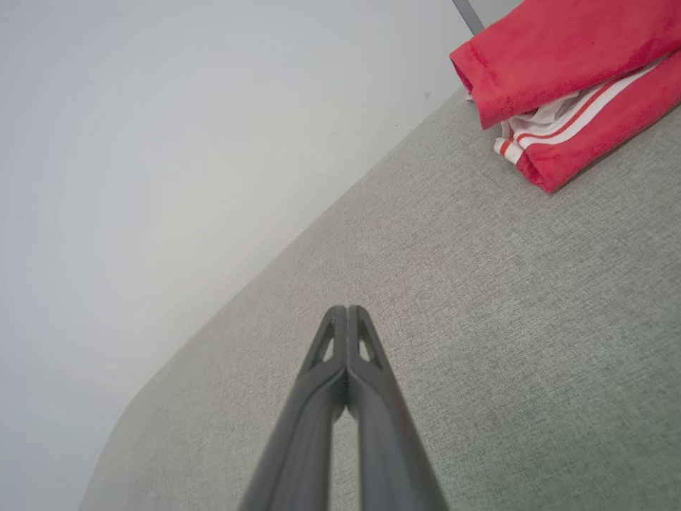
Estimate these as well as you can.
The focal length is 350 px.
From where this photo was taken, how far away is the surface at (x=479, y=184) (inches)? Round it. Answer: 9 in
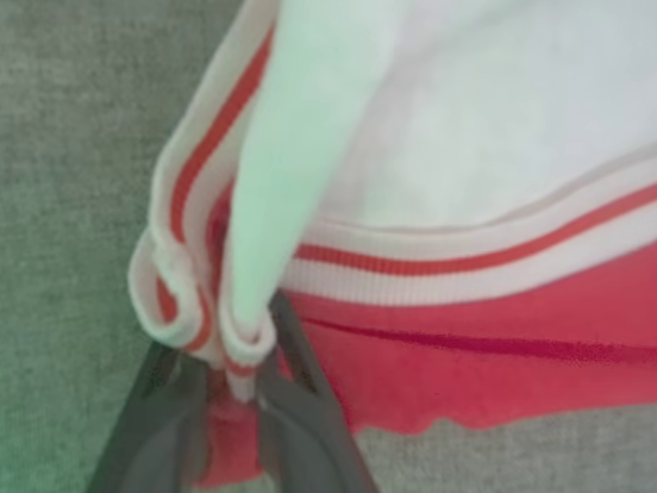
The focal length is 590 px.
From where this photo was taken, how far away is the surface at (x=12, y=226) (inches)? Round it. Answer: 3 in
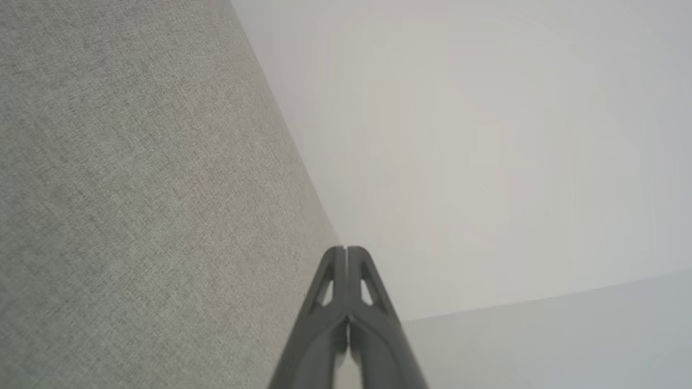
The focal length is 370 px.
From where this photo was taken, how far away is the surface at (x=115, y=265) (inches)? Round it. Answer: 7 in
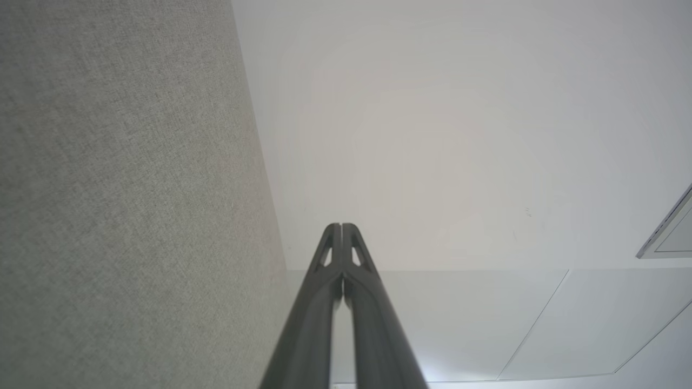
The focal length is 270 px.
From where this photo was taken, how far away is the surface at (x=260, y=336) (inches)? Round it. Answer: 14 in
